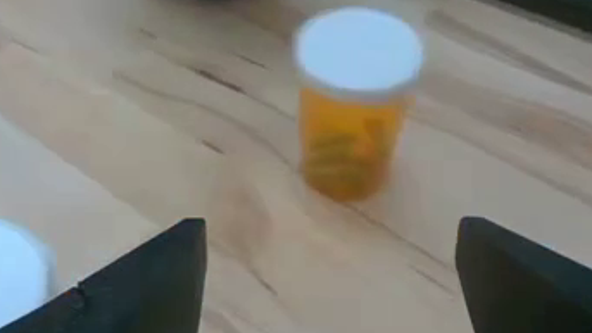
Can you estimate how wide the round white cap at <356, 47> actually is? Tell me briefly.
The width of the round white cap at <356, 47> is 4.3 cm.
